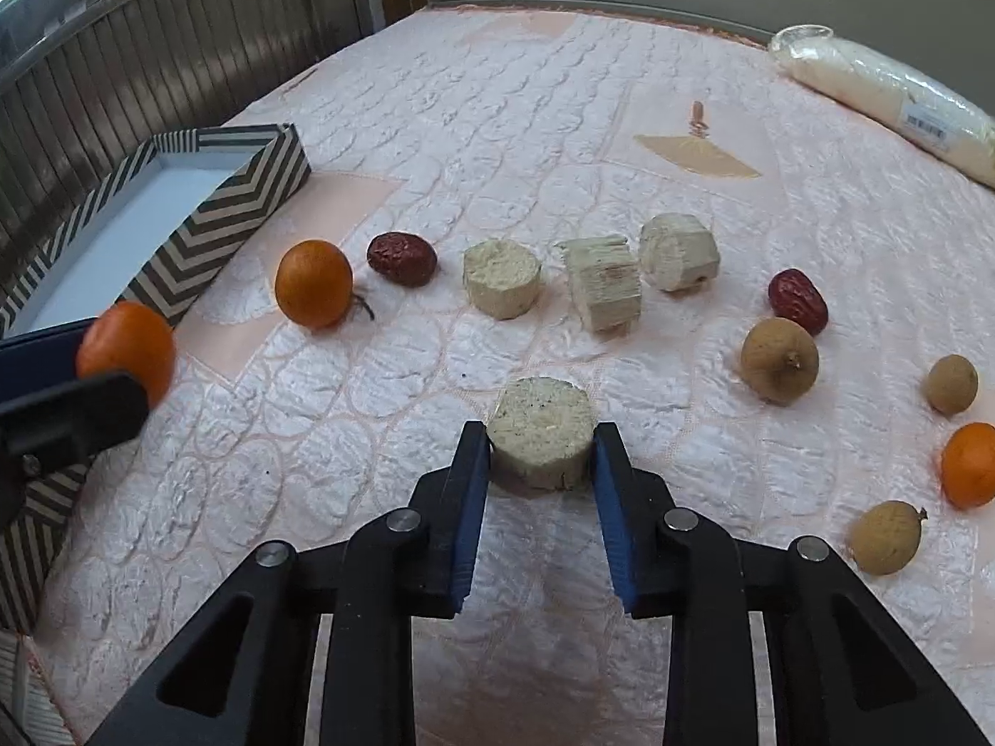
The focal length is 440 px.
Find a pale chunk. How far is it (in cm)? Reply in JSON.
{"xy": [543, 440], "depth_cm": 11.1}
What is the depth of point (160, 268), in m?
0.147
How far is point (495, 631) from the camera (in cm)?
9.4
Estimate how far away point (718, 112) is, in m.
0.263
